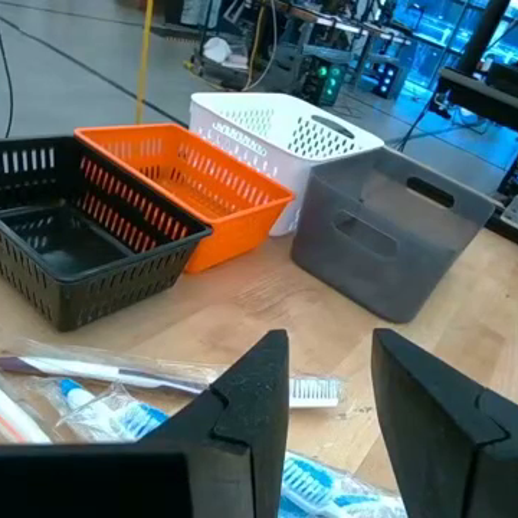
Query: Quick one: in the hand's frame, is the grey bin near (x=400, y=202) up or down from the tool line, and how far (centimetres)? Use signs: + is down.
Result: 5.8
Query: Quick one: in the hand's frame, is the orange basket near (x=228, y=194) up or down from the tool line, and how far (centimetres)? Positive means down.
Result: 3.1
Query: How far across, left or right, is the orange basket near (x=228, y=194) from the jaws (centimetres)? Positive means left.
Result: 6.3
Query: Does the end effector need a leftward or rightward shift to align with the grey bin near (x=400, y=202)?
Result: right
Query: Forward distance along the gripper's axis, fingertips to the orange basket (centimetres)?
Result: 32.5
